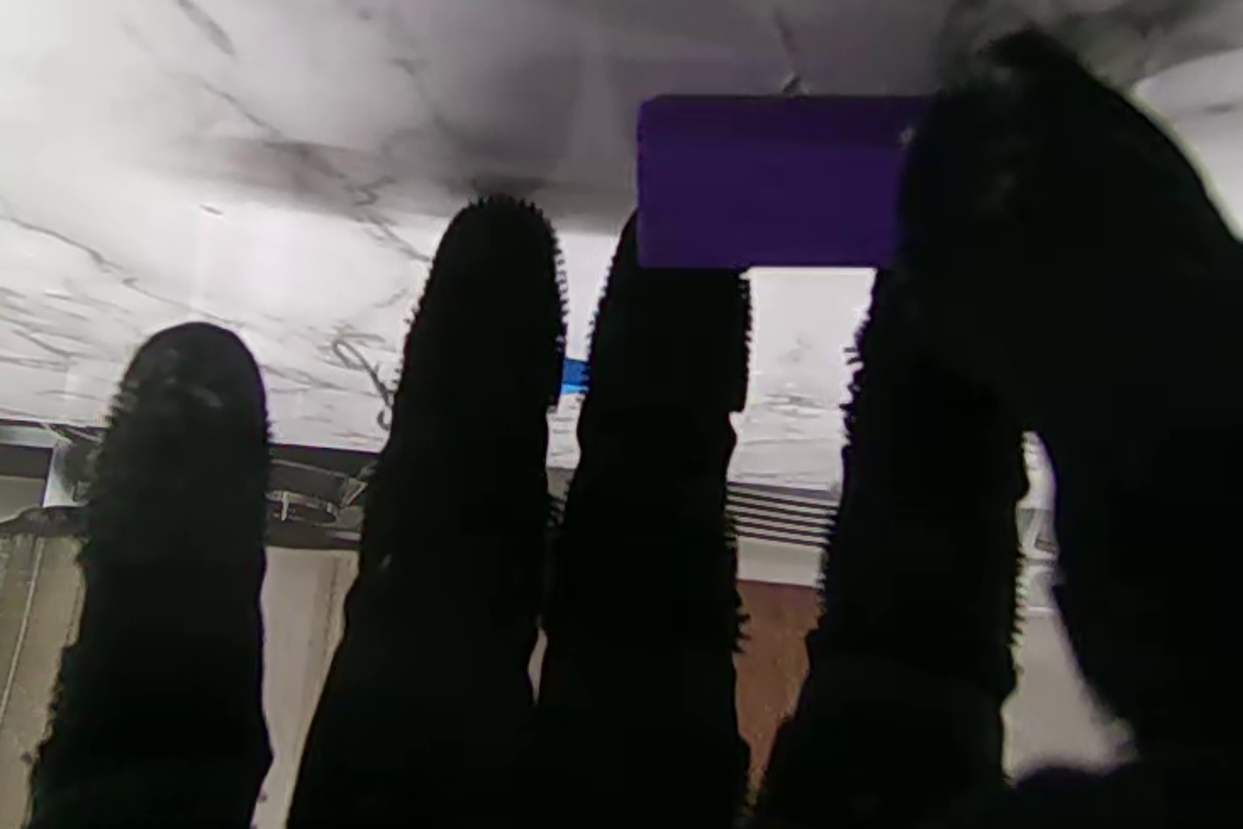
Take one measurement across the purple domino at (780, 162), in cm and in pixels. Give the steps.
True span ≈ 1.9 cm
Opposite edges: (780, 97), (780, 267)
Span in the image = 267 - 97 = 170 px
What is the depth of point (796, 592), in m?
0.62
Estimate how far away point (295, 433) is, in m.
0.44
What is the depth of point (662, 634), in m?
0.10
